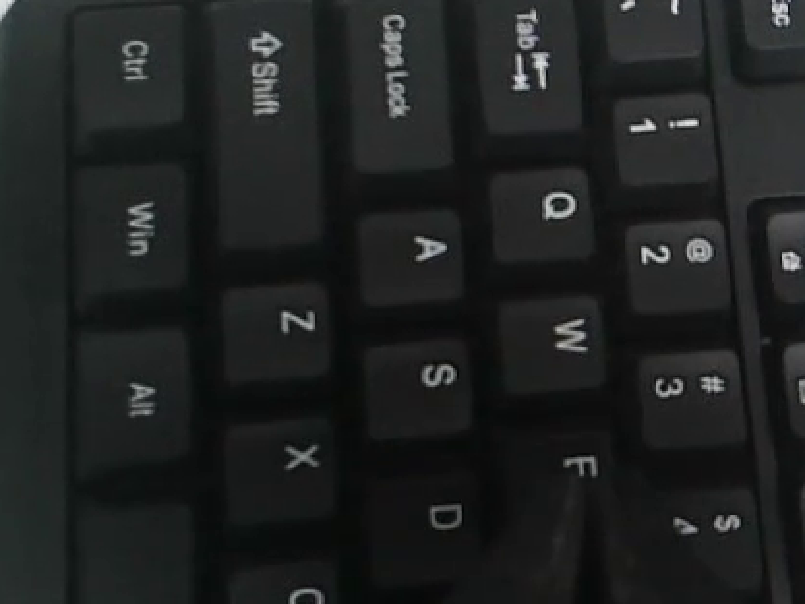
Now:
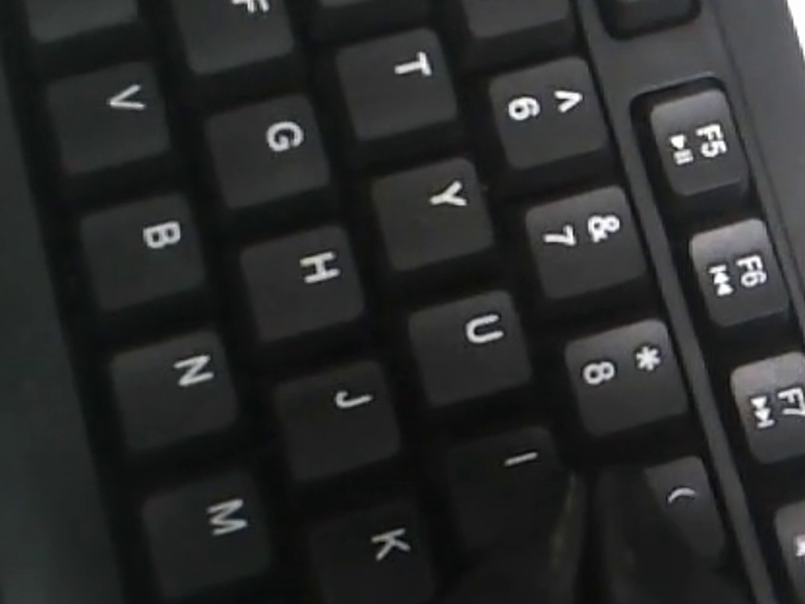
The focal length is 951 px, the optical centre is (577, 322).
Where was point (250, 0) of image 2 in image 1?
out of view
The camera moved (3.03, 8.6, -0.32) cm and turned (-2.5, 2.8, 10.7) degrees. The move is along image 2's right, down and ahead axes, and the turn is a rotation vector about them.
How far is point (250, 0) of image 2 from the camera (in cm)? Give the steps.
Match in image 1: out of view, so can't triangulate
Estimated depth ≈ 13.1 cm
